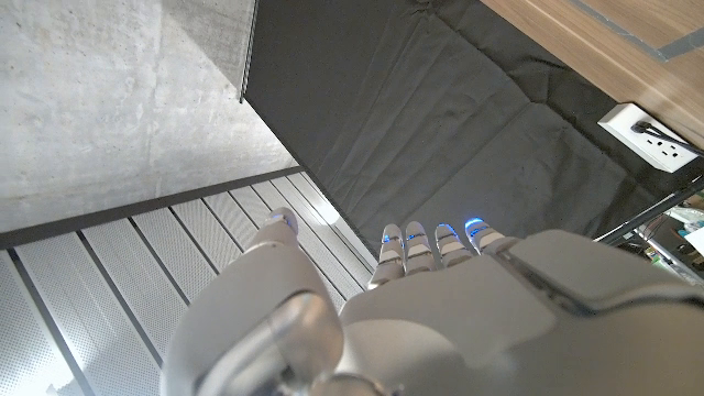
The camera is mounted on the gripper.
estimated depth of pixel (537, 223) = 753 mm
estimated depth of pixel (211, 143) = 1545 mm
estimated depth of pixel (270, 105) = 1302 mm
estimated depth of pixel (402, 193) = 979 mm
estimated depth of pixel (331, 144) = 1109 mm
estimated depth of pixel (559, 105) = 646 mm
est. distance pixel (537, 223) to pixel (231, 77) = 1543 mm
